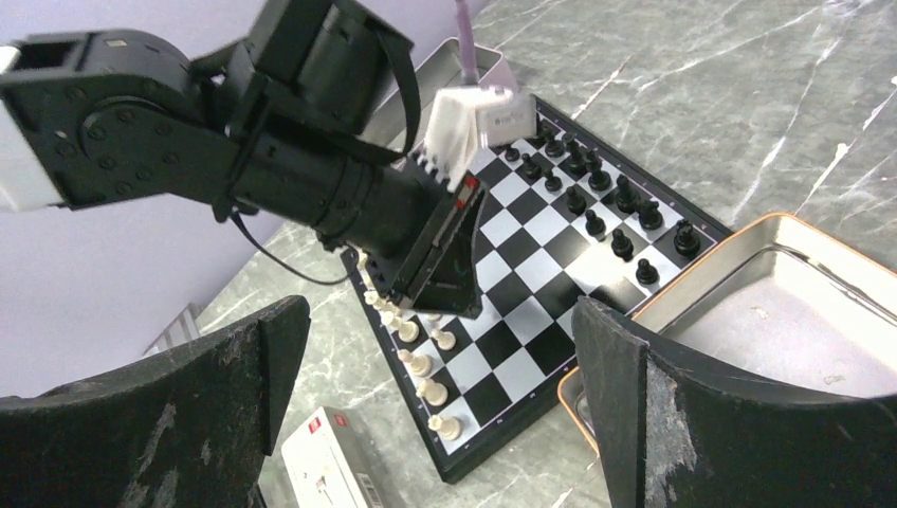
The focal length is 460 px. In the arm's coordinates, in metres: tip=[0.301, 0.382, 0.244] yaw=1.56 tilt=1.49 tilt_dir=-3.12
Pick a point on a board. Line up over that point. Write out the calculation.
Board: at (546, 264)
Going straight down, the gripper lands at: (598, 450)
Gap right in the picture: about -0.014 m
Gap up in the picture: about 0.147 m
Picture right, in the arm's axes = (cos(yaw), sin(yaw)) = (cos(1.56), sin(1.56)) = (0.011, 1.000)
Picture up, in the arm's axes = (-sin(yaw), cos(yaw)) = (-1.000, 0.011)
Move = gap right * picture right + gap up * picture up = -0.014 * (0.011, 1.000) + 0.147 * (-1.000, 0.011) = (-0.147, -0.012) m
Goal = tip + move = (0.301, 0.382) + (-0.147, -0.012) = (0.154, 0.370) m
Distance to move = sqrt((-0.147)^2 + (-0.012)^2) = 0.147 m
Lined up before moving (within 0.02 m)? 0.147 >= 0.02, so no
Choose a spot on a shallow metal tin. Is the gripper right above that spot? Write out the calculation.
Shallow metal tin: at (780, 306)
Going straight down, the gripper lands at: (598, 450)
Gap right in the picture: about 0.137 m
Gap up in the picture: about 0.076 m
Picture right, in the arm's axes = (cos(yaw), sin(yaw)) = (cos(1.56), sin(1.56)) = (0.011, 1.000)
Picture up, in the arm's axes = (-sin(yaw), cos(yaw)) = (-1.000, 0.011)
Move = gap right * picture right + gap up * picture up = 0.137 * (0.011, 1.000) + 0.076 * (-1.000, 0.011) = (-0.074, 0.138) m
Goal = tip + move = (0.301, 0.382) + (-0.074, 0.138) = (0.227, 0.520) m
Distance to move = sqrt((-0.074)^2 + 0.138^2) = 0.157 m
Lined up (within 0.02 m)? 0.157 >= 0.02, so no
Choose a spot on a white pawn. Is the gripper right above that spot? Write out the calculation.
White pawn: at (419, 362)
Going straight down, the gripper lands at: (598, 450)
Gap right in the picture: about -0.132 m
Gap up in the picture: about 0.079 m
Picture right, in the arm's axes = (cos(yaw), sin(yaw)) = (cos(1.56), sin(1.56)) = (0.011, 1.000)
Picture up, in the arm's axes = (-sin(yaw), cos(yaw)) = (-1.000, 0.011)
Move = gap right * picture right + gap up * picture up = -0.132 * (0.011, 1.000) + 0.079 * (-1.000, 0.011) = (-0.080, -0.131) m
Goal = tip + move = (0.301, 0.382) + (-0.080, -0.131) = (0.221, 0.251) m
Distance to move = sqrt((-0.080)^2 + (-0.131)^2) = 0.153 m
Lined up (within 0.02 m)? 0.153 >= 0.02, so no
